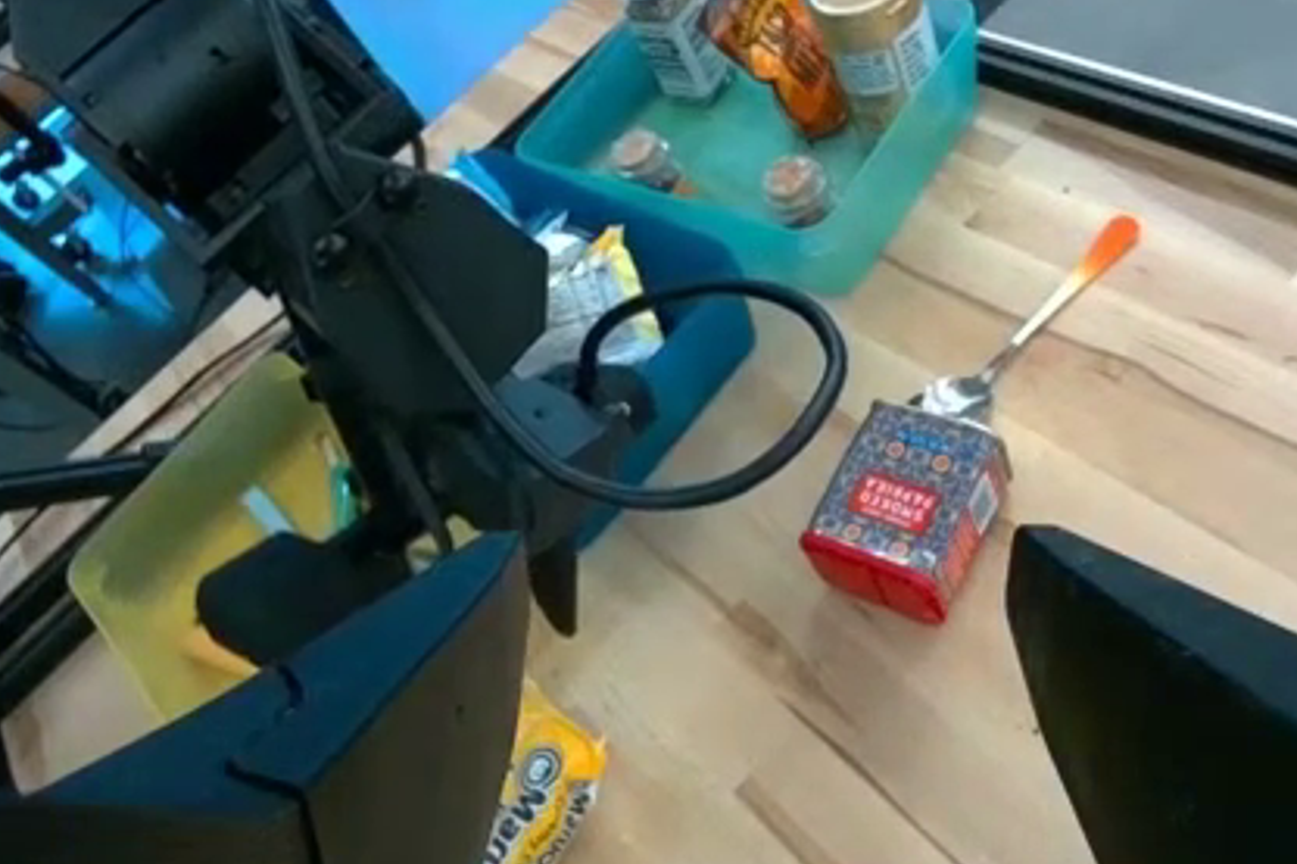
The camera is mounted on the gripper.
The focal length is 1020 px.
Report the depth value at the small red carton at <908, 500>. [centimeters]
It's about 44.4 cm away.
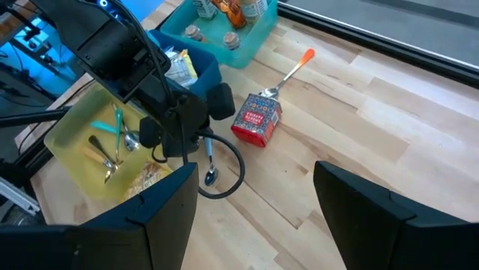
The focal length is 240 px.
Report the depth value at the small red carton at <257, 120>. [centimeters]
It's about 43.7 cm away.
